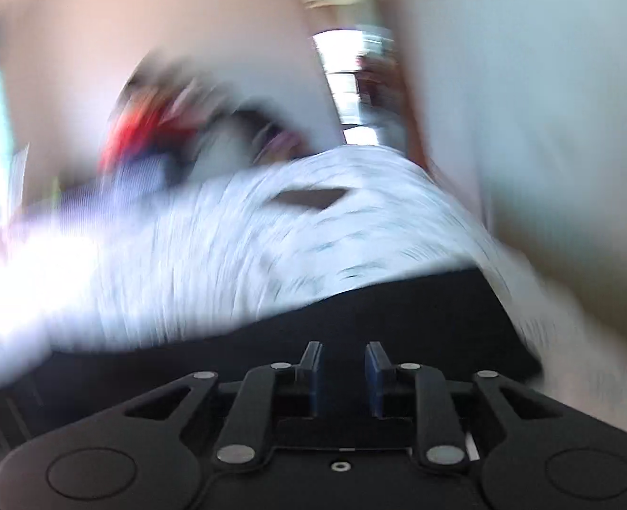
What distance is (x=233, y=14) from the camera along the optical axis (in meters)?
2.203

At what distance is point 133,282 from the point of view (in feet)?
1.445

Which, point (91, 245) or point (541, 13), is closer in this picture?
point (541, 13)

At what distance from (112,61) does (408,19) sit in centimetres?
241.7

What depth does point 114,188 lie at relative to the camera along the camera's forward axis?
4.418ft

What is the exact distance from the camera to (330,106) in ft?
8.396

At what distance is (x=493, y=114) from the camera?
767 mm

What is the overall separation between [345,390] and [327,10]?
9.123 feet

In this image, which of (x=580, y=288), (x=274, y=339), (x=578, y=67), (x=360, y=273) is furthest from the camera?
(x=580, y=288)

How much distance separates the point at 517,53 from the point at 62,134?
356.4 centimetres

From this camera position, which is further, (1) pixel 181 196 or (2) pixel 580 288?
(1) pixel 181 196

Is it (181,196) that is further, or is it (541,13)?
(181,196)

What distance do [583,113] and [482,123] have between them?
47.3 centimetres

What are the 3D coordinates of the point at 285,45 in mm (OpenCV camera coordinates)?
(-241, -1582, 2332)

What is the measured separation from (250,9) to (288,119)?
3.172ft

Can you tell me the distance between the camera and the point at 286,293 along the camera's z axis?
1.062ft

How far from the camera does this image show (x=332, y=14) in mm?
2216

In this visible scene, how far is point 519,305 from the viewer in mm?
228

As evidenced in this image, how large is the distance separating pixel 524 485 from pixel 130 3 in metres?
3.367

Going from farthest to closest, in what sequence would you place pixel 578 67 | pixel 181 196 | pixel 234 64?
pixel 234 64
pixel 181 196
pixel 578 67

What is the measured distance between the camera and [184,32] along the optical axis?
2.248 meters

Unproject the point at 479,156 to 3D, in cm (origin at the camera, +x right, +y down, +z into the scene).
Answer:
(49.2, -30.3, 95.0)

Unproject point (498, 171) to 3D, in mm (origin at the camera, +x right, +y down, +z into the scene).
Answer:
(482, -228, 823)
